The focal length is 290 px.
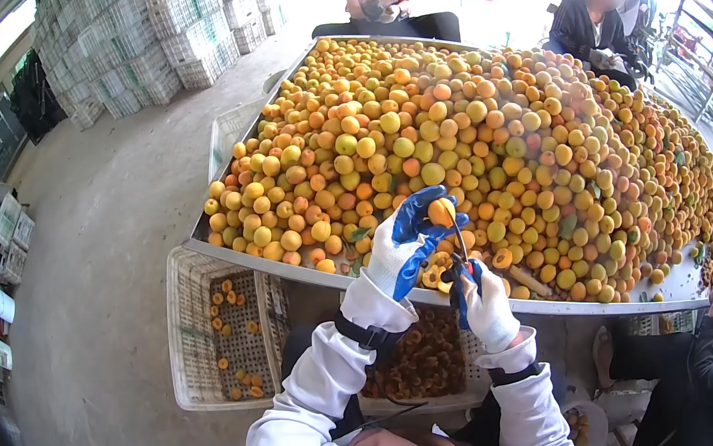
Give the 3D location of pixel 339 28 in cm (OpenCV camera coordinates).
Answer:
(-10.9, -99.1, 121.7)

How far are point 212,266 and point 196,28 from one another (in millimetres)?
1667

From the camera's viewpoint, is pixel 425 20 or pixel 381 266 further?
pixel 425 20

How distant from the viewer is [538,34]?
143.4 centimetres

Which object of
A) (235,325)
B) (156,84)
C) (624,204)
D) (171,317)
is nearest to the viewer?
(624,204)

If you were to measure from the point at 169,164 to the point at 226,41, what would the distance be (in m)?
1.090

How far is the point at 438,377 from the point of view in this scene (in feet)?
2.306

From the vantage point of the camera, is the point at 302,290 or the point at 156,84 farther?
the point at 156,84

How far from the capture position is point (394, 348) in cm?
77.3

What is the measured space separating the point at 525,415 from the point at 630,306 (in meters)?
0.404

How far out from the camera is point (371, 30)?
120.9 cm

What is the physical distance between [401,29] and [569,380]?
67.33 inches

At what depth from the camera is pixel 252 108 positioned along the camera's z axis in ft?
3.754

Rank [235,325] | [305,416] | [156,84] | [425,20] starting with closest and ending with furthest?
1. [305,416]
2. [235,325]
3. [425,20]
4. [156,84]

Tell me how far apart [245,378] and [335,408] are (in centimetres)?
65.7

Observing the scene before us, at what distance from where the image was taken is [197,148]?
1.434 m

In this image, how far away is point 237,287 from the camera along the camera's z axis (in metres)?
0.997

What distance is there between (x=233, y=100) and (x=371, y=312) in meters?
1.768

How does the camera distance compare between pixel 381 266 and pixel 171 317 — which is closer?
pixel 381 266

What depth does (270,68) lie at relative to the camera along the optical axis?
5.614ft

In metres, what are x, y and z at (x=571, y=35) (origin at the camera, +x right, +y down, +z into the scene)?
(0.957, -0.849, 0.799)

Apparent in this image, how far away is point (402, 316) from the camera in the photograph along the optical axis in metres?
0.345

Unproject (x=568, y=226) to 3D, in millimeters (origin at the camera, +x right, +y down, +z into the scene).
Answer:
(453, 13, 490)
